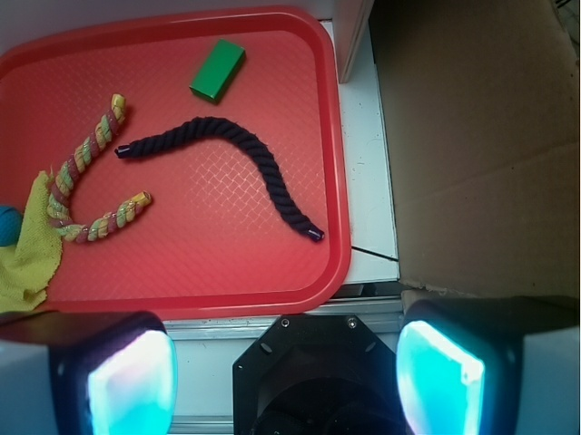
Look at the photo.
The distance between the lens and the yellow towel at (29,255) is 28 cm.
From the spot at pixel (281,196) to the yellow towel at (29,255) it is 26 cm.
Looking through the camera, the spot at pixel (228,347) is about 29 cm away.
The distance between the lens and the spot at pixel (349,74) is 29 cm.
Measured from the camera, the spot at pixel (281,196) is 28 cm away.
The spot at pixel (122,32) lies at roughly 30 cm from the camera.
